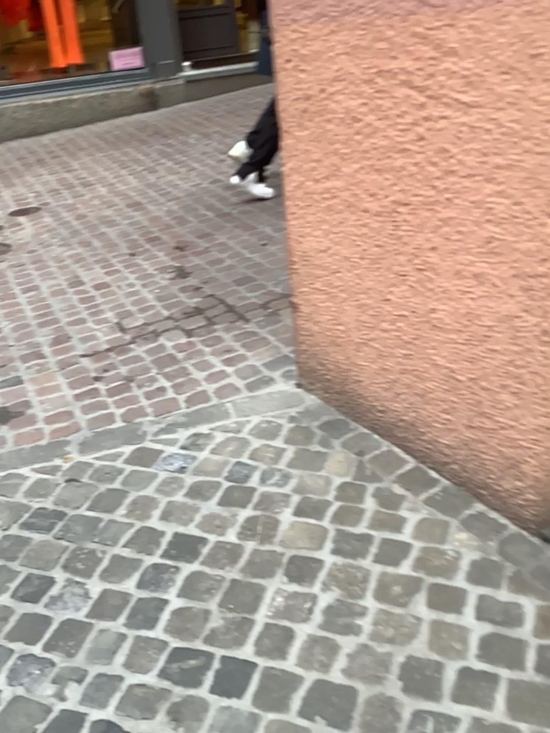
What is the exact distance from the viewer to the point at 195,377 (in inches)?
111

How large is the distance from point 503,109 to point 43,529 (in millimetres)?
1512

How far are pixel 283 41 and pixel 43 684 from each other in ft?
5.43

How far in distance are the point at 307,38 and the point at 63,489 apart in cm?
137

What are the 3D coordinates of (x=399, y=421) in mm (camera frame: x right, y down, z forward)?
(340, 150, 2299)

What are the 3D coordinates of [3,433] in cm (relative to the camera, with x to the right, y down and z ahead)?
(-85, 21, 267)

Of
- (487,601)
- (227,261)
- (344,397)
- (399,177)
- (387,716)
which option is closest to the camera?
(387,716)

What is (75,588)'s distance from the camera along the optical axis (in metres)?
2.01

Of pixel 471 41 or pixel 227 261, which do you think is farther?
pixel 227 261

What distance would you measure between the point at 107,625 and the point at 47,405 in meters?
1.07

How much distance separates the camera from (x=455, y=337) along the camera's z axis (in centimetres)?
201

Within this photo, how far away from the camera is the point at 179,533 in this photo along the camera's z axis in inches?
84.3

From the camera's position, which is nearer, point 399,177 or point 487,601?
point 487,601

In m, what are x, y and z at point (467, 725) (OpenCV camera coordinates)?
(0.36, 0.67, 1.58)

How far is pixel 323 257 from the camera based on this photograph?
2.36 m

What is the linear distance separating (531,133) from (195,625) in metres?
1.25

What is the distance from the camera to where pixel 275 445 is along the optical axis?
2.42 metres

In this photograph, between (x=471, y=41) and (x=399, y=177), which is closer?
(x=471, y=41)

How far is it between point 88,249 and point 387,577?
9.38 ft

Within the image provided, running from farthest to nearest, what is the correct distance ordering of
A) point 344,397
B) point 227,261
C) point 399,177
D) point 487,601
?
point 227,261
point 344,397
point 399,177
point 487,601

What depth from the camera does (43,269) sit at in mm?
4102

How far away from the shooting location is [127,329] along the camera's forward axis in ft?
10.8

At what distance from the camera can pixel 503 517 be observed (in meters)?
2.05
